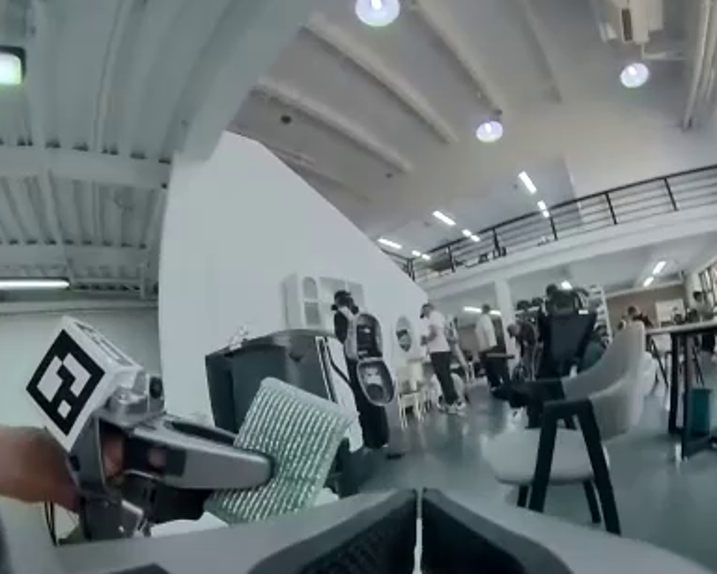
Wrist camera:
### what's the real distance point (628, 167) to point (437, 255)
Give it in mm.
4463

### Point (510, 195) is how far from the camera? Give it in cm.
537

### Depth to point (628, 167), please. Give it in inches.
145

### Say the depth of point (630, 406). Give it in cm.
42

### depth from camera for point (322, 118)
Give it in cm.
503

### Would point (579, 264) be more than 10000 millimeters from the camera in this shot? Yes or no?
no

